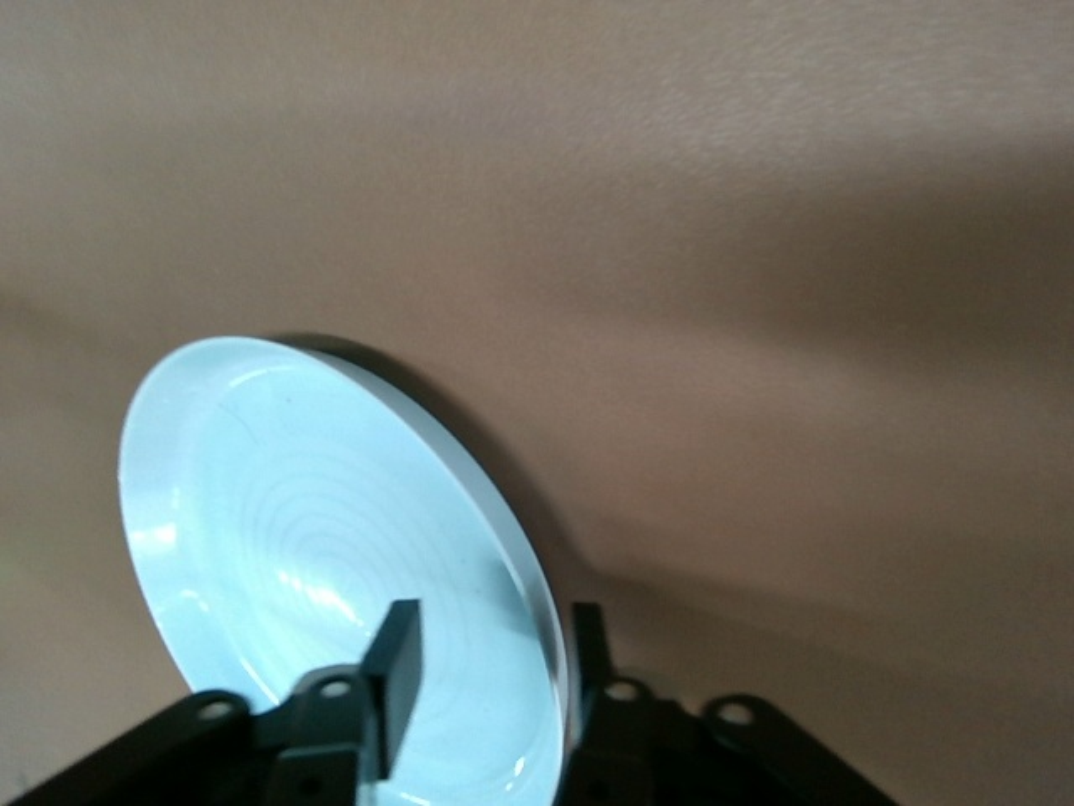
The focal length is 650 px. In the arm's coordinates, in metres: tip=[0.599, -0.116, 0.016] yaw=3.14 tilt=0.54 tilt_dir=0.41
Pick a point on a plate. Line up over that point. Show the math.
Plate: pixel (318, 538)
Spot straight below the gripper: (528, 609)
Gap right in the picture ≈ -0.080 m
Gap up in the picture ≈ 0.000 m
Picture right, in the arm's axes = (cos(yaw), sin(yaw)) = (cos(3.14), sin(3.14)) = (-1.000, 0.002)
Picture up, in the arm's axes = (-sin(yaw), cos(yaw)) = (-0.002, -1.000)
Move = gap right × picture right + gap up × picture up = -0.080 × (-1.000, 0.002) + 0.000 × (-0.002, -1.000) = (0.080, 0.000) m
Goal = tip + move = (0.599, -0.116) + (0.080, 0.000) = (0.679, -0.116) m
Distance to move = √(0.080² + 0.000²) = 0.080 m
Lined up to begin with (within 0.02 m)? 0.080 ≥ 0.02, so no
